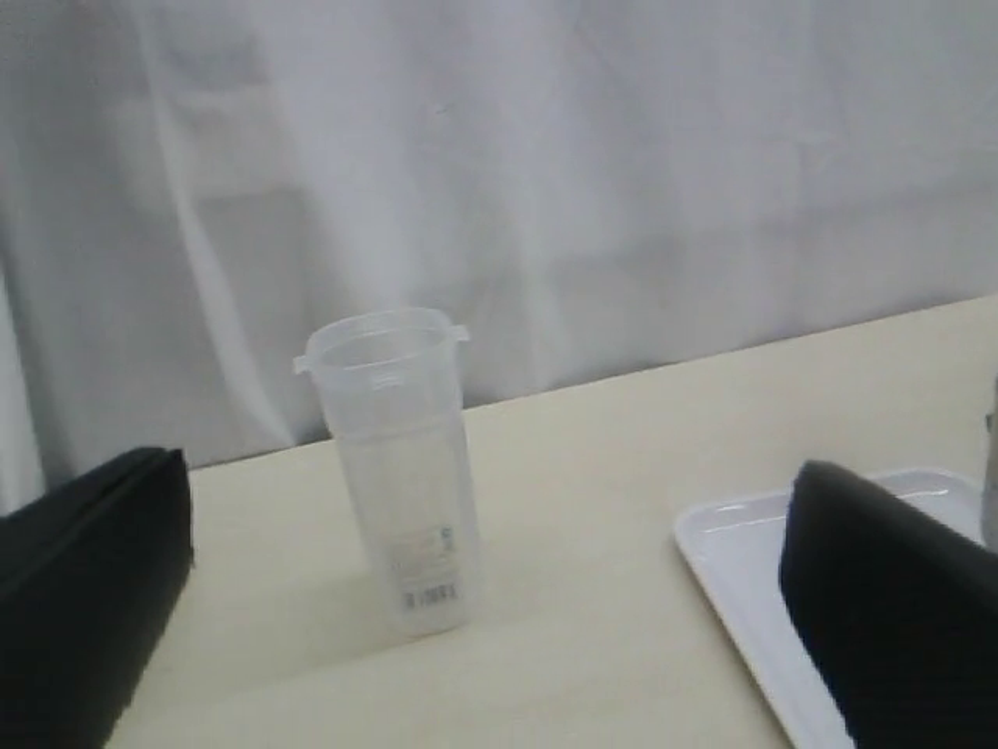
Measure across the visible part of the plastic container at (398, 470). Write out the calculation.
Physical size ≈ 17.2 cm
Edge pixels: (379, 312), (396, 622)
Size in the image = √((396 - 379)² + (622 - 312)²) = 310 px
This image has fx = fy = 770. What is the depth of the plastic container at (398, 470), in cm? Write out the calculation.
Distance = focal length · physical size / size in the image = 770 · 17.2 / 310 = 42.7 cm
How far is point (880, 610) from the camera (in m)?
0.082
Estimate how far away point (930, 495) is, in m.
0.485
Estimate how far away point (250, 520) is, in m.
0.561
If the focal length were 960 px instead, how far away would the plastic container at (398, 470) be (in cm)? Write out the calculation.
Distance = focal length · physical size / size in the image = 960 · 17.2 / 310 = 53.3 cm
